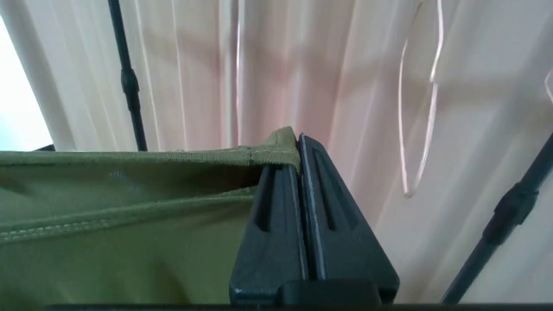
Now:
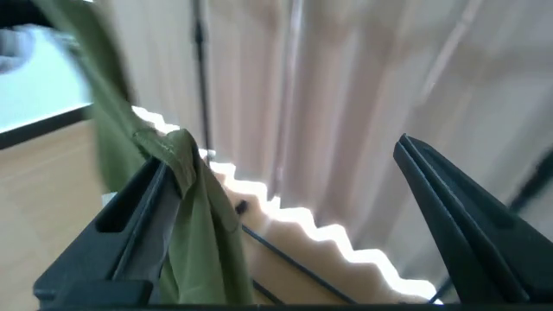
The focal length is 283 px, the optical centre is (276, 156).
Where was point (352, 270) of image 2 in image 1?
out of view
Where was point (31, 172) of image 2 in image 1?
out of view
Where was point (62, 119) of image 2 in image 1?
out of view
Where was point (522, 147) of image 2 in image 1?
[474, 172]
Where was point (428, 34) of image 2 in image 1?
[371, 68]
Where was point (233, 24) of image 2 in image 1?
[174, 66]
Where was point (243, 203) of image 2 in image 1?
hidden
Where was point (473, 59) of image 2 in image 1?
[418, 91]
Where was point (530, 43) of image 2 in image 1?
[466, 75]
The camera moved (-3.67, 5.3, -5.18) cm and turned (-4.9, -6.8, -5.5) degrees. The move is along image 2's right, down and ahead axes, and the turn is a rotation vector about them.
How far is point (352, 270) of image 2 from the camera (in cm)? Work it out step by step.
Match in image 1: out of view, so can't triangulate
Estimated depth: about 99.3 cm
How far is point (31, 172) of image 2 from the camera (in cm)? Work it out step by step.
Match in image 1: out of view, so can't triangulate
Estimated depth: about 138.1 cm
